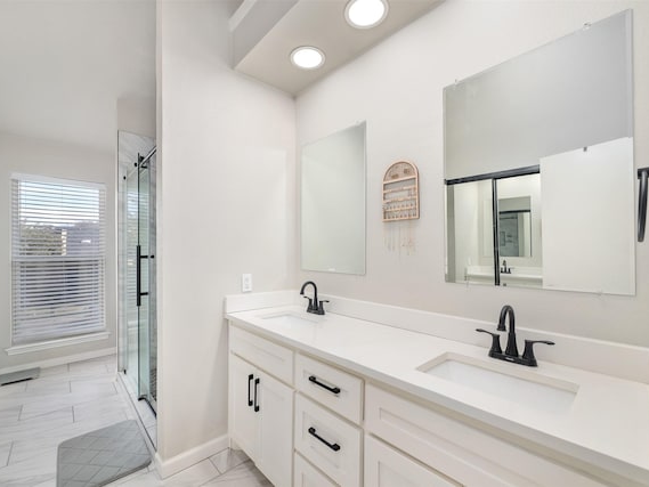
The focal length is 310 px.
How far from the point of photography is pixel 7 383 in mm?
2879

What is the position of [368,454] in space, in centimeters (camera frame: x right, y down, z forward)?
(15, 72, 105)

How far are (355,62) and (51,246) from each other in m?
3.88

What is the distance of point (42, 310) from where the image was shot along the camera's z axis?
3430 mm

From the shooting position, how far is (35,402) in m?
2.57

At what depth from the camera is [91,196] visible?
3746 millimetres

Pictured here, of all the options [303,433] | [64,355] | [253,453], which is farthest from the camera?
[64,355]

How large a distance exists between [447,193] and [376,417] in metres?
1.01

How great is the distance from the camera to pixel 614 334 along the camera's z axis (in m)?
1.04

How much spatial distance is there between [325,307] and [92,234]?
340cm

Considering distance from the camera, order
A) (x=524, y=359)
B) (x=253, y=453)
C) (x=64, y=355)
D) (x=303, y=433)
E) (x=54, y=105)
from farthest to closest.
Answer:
1. (x=64, y=355)
2. (x=54, y=105)
3. (x=253, y=453)
4. (x=303, y=433)
5. (x=524, y=359)

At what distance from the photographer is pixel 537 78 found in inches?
47.9

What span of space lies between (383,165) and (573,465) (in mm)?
1411

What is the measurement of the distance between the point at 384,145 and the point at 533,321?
109 cm

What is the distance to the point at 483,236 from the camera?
1.36 m

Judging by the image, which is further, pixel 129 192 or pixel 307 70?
pixel 129 192

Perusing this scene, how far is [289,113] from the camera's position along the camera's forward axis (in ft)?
7.54

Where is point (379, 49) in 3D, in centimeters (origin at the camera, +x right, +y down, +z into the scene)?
(31, -109, 174)

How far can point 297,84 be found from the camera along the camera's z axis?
7.20 ft

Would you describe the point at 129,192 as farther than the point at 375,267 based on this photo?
Yes

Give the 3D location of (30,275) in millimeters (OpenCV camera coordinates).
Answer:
(-3277, 356, 3368)

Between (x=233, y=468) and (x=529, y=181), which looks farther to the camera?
(x=233, y=468)

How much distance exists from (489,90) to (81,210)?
4339 mm
